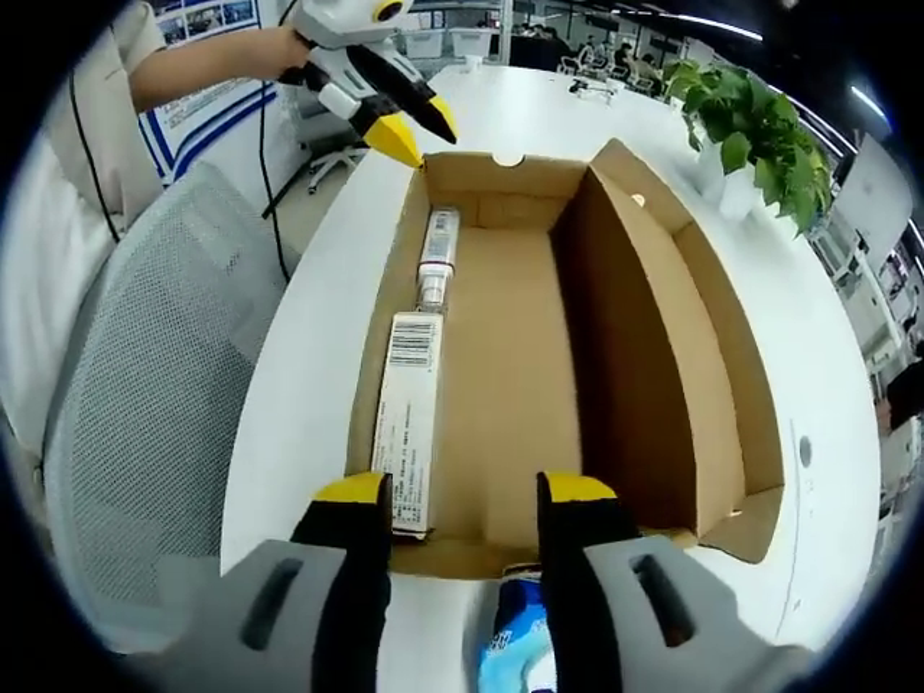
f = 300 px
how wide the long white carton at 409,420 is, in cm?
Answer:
approximately 3.0 centimetres
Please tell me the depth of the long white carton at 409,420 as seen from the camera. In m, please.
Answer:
approximately 0.141 metres
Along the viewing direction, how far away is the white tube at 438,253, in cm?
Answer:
approximately 24.2 centimetres
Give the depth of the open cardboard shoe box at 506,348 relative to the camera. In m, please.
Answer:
approximately 0.230 metres
